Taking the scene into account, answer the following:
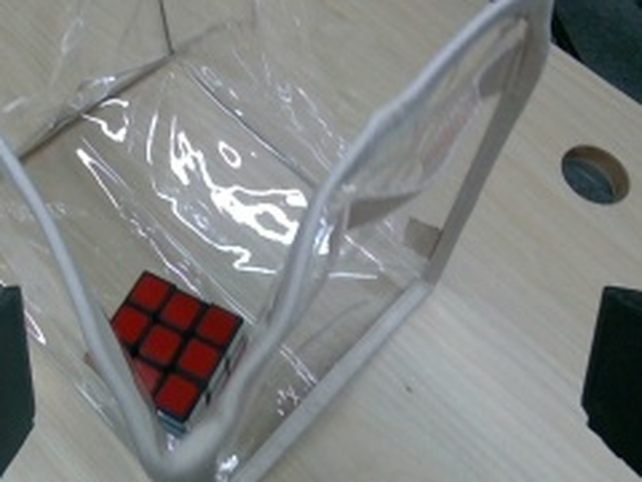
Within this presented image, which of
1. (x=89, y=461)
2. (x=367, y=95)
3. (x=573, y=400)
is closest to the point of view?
(x=89, y=461)

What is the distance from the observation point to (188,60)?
413 mm

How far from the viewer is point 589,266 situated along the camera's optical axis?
396 millimetres

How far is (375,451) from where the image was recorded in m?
0.32

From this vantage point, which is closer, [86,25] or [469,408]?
[469,408]

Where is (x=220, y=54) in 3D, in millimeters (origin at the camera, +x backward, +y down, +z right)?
(-420, -134, -73)

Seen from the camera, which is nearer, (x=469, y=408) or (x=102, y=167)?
(x=469, y=408)

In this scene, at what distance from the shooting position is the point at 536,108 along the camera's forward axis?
45.2 centimetres

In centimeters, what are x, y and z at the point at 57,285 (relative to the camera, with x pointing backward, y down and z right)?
(-32.1, 2.5, -15.2)

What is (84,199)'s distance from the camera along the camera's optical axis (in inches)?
13.71

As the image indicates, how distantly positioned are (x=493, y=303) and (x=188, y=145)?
0.716 ft

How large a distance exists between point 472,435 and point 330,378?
8.4cm

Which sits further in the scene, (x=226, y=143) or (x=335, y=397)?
(x=226, y=143)

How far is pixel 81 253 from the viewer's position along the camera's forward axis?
1.090 feet

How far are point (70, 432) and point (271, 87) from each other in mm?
263

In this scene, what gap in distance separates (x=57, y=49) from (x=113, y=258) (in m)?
0.17

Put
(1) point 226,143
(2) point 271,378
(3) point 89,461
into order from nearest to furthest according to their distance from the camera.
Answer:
1. (3) point 89,461
2. (2) point 271,378
3. (1) point 226,143

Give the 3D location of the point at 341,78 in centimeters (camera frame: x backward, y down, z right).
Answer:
(-43.1, -11.7, 1.3)

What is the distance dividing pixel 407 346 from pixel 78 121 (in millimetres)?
255

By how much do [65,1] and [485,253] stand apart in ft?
1.14

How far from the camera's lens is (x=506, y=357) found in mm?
355

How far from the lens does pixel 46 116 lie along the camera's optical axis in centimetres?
37.0

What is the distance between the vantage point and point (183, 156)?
375mm
